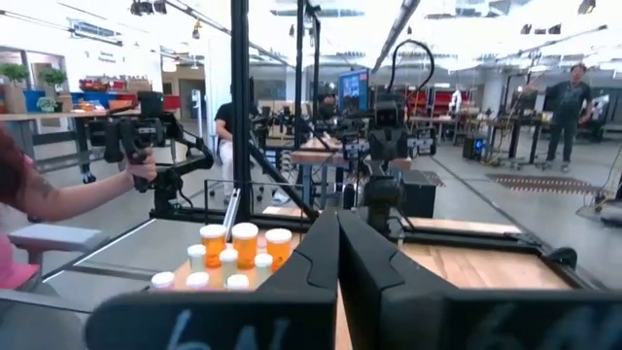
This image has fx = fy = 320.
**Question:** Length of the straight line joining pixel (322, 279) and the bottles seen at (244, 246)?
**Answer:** 51 centimetres

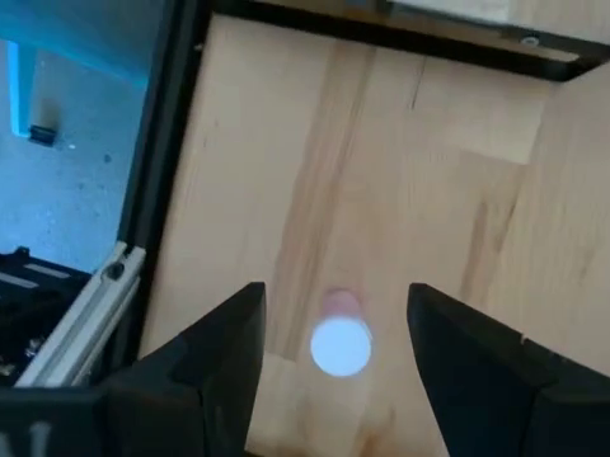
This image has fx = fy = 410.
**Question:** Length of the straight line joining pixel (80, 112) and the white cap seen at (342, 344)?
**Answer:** 114 centimetres

